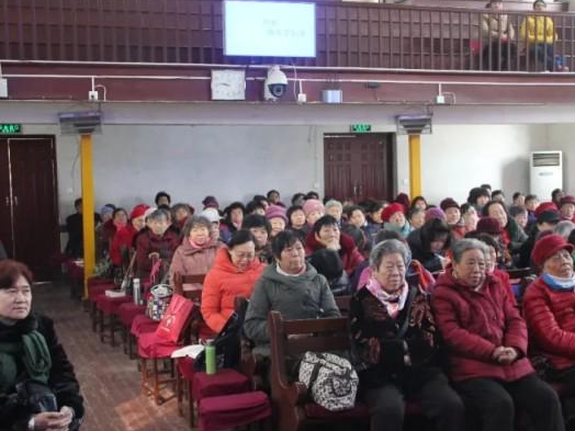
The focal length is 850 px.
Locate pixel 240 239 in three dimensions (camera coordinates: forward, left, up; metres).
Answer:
(5.36, 0.29, -0.15)

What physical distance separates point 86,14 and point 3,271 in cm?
684

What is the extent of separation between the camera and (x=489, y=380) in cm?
404

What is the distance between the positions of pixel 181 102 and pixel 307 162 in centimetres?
479

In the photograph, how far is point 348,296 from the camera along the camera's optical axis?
514 cm

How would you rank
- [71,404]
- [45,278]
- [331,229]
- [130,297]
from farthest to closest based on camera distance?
[45,278]
[130,297]
[331,229]
[71,404]

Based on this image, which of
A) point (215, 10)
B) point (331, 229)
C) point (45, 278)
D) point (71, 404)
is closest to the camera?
point (71, 404)

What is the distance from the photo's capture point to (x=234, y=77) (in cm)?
1000

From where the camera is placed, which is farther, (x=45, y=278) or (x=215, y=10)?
(x=45, y=278)

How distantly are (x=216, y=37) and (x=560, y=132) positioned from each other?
25.9 feet

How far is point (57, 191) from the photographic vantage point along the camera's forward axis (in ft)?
43.2

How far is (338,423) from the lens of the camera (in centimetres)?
411

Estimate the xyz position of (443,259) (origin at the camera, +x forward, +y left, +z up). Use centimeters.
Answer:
(606, -113, -32)

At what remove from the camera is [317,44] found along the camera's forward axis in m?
10.5

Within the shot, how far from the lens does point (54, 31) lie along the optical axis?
9625mm

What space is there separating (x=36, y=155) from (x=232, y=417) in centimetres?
987

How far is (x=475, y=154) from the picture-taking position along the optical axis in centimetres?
1562

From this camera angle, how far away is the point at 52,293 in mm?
12109

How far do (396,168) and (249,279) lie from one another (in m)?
9.98

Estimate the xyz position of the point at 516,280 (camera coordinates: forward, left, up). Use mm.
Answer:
(5700, -1565, -442)

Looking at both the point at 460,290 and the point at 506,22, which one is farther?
the point at 506,22

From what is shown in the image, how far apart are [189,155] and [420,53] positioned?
466cm
